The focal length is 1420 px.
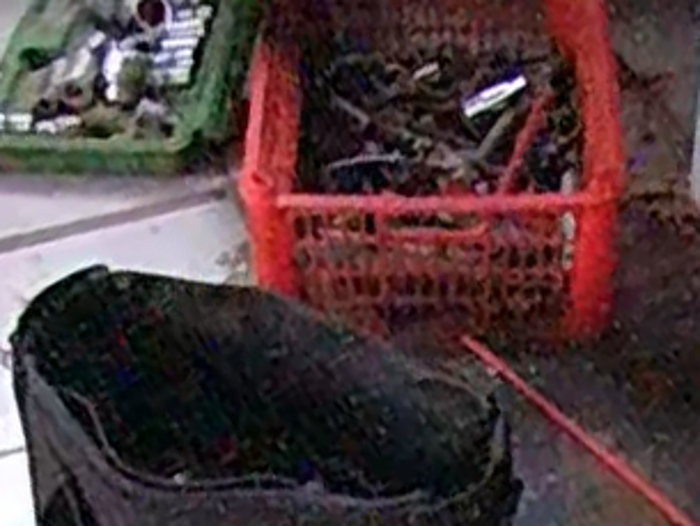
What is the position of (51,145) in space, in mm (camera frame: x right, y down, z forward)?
(-266, -104, 1306)

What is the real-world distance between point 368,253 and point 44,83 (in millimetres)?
376

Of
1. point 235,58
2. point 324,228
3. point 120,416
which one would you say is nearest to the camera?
point 120,416

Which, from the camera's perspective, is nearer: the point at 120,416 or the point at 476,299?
the point at 120,416

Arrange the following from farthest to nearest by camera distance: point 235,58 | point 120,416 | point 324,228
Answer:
point 235,58, point 324,228, point 120,416

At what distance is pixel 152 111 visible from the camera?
1.306 metres

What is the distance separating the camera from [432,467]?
3.209ft

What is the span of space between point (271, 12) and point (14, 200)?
0.923 feet

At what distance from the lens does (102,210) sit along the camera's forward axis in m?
1.258

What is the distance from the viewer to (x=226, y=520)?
3.100 ft

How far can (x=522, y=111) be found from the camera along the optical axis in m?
1.267

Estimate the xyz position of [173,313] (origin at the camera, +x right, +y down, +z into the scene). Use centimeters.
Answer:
(-11.3, 3.3, 92.9)

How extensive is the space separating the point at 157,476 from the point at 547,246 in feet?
1.163

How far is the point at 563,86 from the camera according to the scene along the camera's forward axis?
130.5 cm

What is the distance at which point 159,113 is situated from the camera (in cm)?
130.8

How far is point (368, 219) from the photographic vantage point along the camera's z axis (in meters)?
1.097

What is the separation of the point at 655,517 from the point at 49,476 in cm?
41.9

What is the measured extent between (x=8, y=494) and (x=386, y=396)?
0.940ft

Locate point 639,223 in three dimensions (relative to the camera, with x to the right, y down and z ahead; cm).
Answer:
(22.7, -3.1, 110.4)

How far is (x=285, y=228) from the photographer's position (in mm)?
1091

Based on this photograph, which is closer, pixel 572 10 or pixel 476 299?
pixel 476 299

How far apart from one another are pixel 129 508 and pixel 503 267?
1.141 ft

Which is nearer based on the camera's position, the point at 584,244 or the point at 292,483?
the point at 292,483
